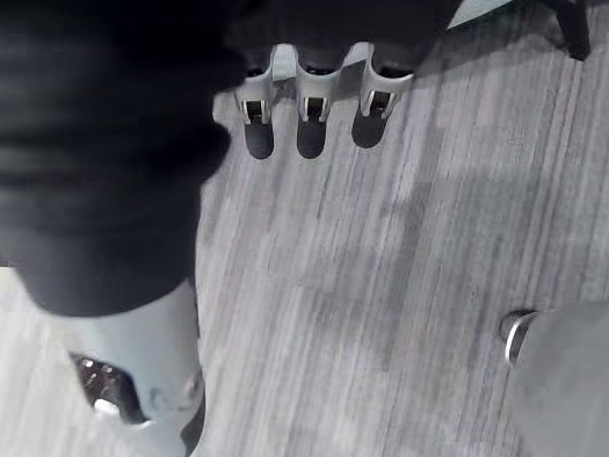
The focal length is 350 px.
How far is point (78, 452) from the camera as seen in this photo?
101.6 cm

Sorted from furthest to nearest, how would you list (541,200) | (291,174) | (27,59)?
1. (291,174)
2. (541,200)
3. (27,59)

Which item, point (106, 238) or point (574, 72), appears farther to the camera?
point (574, 72)

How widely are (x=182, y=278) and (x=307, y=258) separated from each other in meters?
0.691

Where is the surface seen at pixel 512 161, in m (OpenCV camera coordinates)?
(0.325, -0.106, 0.585)

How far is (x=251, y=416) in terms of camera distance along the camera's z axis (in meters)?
0.733

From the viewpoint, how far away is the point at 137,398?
5.5cm

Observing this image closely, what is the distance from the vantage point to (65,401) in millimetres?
1107

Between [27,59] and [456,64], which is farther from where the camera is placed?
[456,64]

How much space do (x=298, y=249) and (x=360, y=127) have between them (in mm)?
599

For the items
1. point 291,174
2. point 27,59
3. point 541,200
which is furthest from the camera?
point 291,174

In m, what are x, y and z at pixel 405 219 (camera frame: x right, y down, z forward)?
(0.180, -0.016, 0.654)

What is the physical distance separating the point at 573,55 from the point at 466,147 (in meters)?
0.189

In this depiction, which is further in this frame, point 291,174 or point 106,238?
point 291,174

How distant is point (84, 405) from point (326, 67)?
4.300ft

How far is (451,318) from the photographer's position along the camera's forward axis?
1.910 feet

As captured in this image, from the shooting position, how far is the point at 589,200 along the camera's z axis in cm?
52.5

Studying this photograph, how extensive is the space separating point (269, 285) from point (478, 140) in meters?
0.487

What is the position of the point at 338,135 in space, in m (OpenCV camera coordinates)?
(0.070, -0.202, 0.767)

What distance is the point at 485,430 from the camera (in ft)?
1.734

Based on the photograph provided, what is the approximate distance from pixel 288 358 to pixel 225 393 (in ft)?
0.626

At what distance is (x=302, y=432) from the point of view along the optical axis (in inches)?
26.37

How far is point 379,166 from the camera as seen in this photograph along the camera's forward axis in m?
0.701
